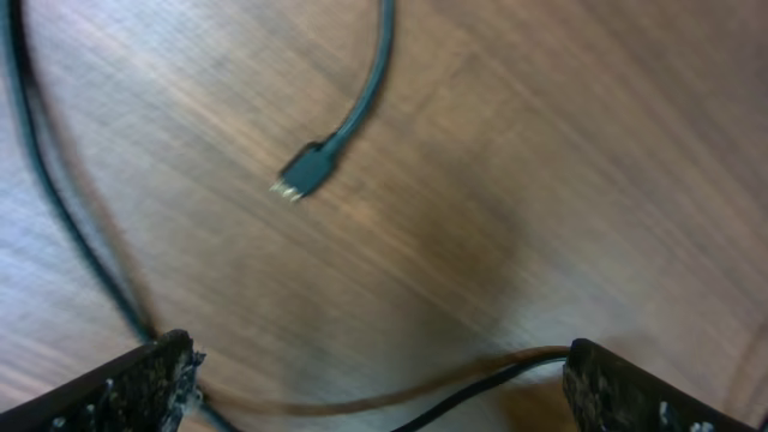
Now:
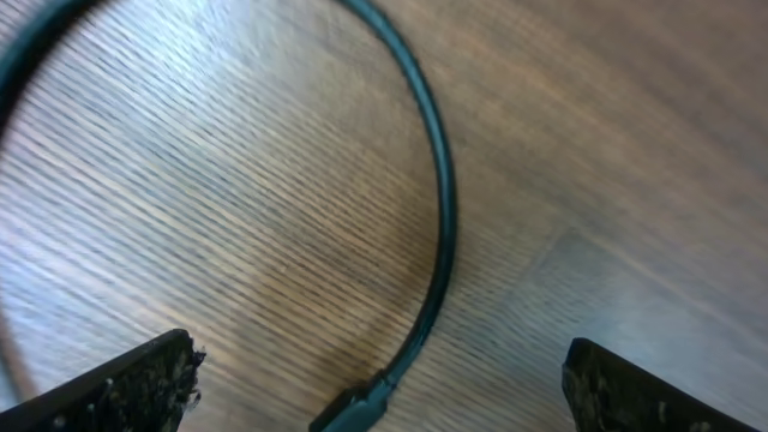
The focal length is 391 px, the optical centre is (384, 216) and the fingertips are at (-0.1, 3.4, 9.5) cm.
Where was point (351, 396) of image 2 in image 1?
[308, 148]
